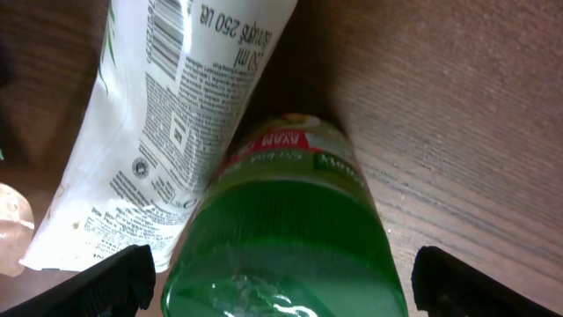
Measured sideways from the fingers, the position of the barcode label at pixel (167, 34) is 32mm to the left.
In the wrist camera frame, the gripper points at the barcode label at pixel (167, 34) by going up.
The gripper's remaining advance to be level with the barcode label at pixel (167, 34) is 16mm.
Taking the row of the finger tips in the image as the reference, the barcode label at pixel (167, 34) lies above it.
